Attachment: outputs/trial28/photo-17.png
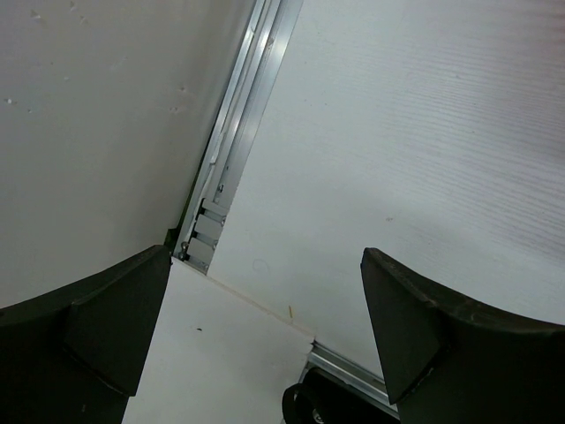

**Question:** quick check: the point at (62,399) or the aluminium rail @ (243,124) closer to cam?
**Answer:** point at (62,399)

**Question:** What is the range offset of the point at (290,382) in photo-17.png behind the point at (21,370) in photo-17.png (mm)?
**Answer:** 271

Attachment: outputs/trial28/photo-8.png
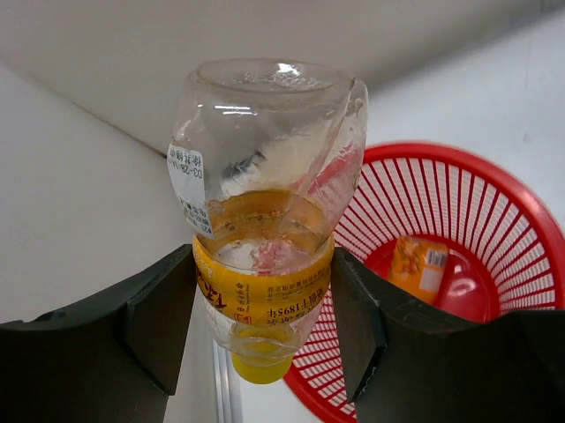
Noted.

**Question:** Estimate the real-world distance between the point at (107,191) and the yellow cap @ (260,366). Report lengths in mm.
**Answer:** 495

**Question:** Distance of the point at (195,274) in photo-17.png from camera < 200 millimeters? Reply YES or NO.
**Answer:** NO

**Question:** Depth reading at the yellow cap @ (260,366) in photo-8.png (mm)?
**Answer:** 152

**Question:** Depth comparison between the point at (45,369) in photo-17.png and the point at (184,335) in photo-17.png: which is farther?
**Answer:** point at (184,335) in photo-17.png

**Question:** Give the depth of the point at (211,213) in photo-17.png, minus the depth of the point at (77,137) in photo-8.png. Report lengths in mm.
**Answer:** -131

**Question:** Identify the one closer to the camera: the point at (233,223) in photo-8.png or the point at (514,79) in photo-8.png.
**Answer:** point at (233,223) in photo-8.png

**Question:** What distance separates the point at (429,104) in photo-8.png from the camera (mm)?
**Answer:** 566

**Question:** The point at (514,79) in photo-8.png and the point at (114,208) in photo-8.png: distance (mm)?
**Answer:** 651

